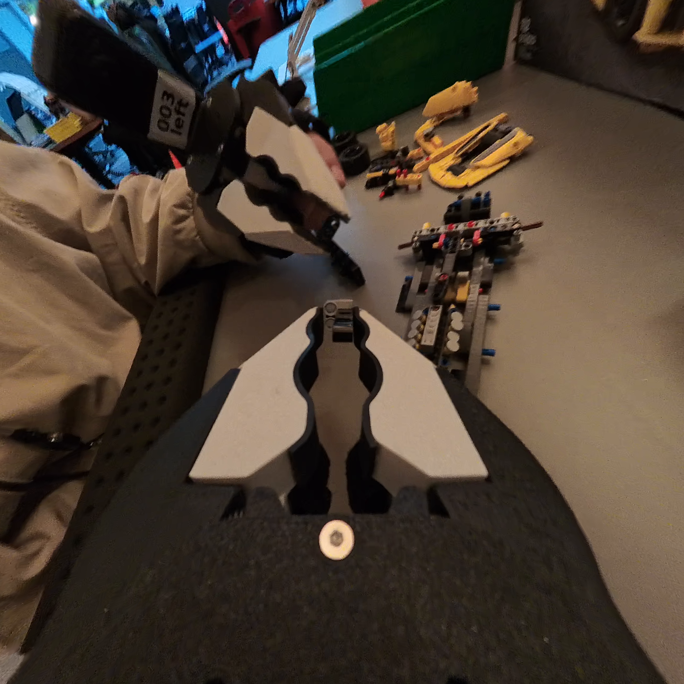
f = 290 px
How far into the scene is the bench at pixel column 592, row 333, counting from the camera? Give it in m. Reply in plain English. The bench at pixel column 592, row 333 appears at a camera distance of 0.194m.
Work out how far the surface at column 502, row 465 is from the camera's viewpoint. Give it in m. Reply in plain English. The camera's distance to the surface at column 502, row 465 comes out to 0.066m.
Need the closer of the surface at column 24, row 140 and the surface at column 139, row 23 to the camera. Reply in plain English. Of the surface at column 24, row 140 and the surface at column 139, row 23, the camera is closer to the surface at column 139, row 23.
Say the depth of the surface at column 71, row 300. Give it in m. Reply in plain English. The camera depth at the surface at column 71, row 300 is 0.329m.
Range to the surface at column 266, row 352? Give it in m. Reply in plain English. The range from the camera to the surface at column 266, row 352 is 0.102m.
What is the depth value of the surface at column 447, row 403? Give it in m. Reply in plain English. In camera coordinates, the surface at column 447, row 403 has a depth of 0.082m.
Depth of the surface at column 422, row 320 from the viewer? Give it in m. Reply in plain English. The camera depth at the surface at column 422, row 320 is 0.206m.
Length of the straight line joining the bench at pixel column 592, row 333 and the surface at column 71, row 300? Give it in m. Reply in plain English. Measured in 3D, the distance from the bench at pixel column 592, row 333 to the surface at column 71, row 300 is 0.500m.
